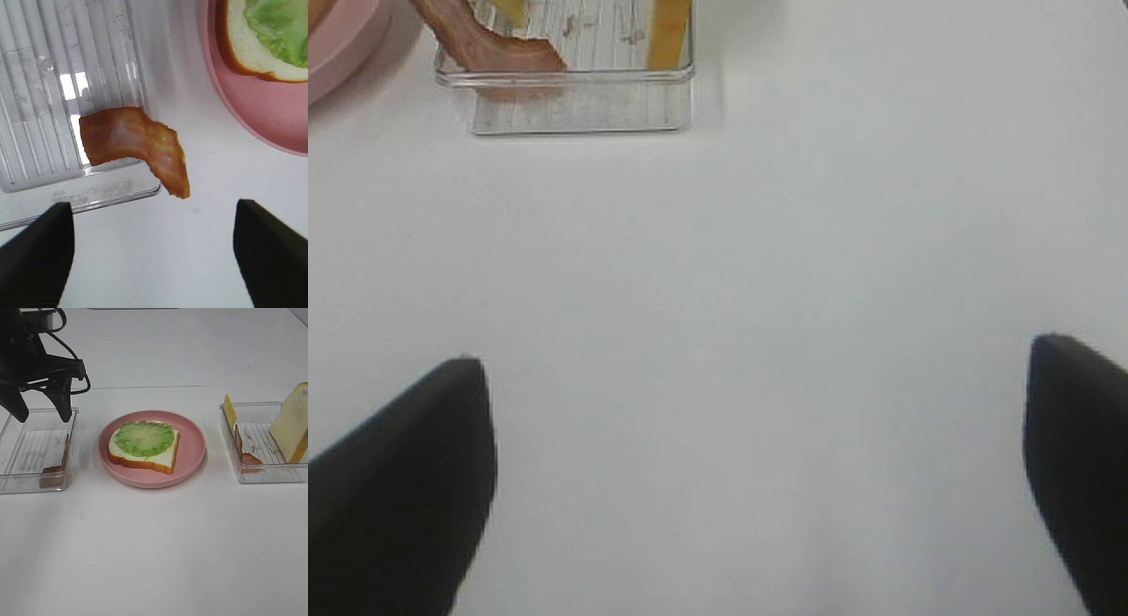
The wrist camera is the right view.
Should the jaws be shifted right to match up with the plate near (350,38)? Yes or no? no
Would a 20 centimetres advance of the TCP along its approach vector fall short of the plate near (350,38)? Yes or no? yes
